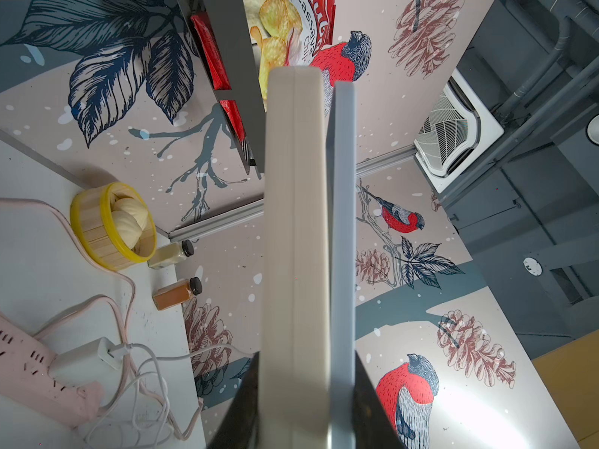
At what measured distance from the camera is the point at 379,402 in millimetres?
71

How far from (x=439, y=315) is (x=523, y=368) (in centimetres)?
26.2

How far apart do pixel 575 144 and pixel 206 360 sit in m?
2.506

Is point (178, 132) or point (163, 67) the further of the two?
point (178, 132)

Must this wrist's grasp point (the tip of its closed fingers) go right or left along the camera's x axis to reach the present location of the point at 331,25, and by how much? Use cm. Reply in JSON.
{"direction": "right", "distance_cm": 5.6}

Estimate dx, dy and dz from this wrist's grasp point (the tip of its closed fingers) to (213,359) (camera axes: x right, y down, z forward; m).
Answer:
(-0.268, 0.343, 0.697)

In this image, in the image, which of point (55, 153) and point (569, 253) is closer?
point (55, 153)

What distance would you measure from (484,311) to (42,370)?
3.392 feet

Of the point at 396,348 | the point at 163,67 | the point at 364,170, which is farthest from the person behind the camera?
the point at 364,170

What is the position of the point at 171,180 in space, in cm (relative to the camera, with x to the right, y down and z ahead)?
(-35.2, -11.4, 69.1)

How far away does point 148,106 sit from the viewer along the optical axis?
1.580 ft

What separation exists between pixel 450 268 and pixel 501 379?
0.320 metres

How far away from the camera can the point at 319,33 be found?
0.408m

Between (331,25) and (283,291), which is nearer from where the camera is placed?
(283,291)

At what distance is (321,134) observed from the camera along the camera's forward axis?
0.078 m

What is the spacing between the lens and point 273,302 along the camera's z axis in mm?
70

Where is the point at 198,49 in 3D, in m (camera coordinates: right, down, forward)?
(-0.104, -0.170, 0.258)

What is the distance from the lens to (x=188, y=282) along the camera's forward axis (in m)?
0.640

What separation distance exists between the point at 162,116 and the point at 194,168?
185mm

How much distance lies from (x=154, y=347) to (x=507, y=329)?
3.285ft

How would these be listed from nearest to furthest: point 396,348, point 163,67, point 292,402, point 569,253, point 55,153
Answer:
point 292,402, point 163,67, point 55,153, point 396,348, point 569,253

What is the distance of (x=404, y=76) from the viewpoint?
65.9 cm

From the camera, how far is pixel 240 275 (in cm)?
86.8

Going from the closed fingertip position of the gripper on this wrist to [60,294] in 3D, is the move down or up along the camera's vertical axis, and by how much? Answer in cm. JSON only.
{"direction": "down", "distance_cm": 5.1}

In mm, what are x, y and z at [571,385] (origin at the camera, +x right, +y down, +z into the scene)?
(1187, 657, 1116)

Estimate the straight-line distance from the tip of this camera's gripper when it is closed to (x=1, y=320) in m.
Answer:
0.371

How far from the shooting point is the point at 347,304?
7.6 cm
